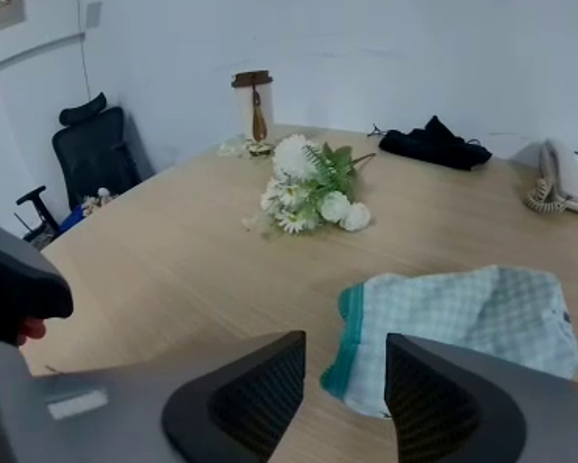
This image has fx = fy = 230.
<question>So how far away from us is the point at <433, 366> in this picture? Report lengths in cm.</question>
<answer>6.3 cm.</answer>
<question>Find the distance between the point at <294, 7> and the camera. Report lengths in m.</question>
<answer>0.507 m.</answer>
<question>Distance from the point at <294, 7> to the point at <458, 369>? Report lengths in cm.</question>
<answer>80.1 cm.</answer>
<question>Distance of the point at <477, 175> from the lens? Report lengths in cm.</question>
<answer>37.4 cm.</answer>
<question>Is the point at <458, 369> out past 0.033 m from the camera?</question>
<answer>Yes.</answer>
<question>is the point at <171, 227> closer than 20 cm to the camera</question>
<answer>No.</answer>
